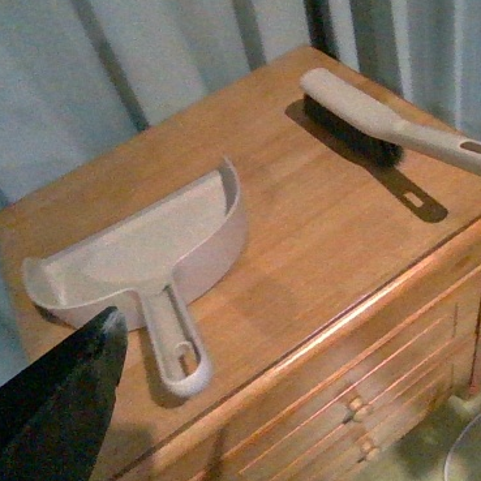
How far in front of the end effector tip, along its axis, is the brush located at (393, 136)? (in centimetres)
Still 36.0 centimetres.
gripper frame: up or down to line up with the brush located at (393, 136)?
It's down in the gripper's frame.
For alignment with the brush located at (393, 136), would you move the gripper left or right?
Right.
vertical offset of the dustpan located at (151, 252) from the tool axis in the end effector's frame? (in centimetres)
It's 21.6 centimetres down.
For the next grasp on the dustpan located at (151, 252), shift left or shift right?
Hmm, left.
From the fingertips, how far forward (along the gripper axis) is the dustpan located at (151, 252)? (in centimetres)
35.4 centimetres ahead.
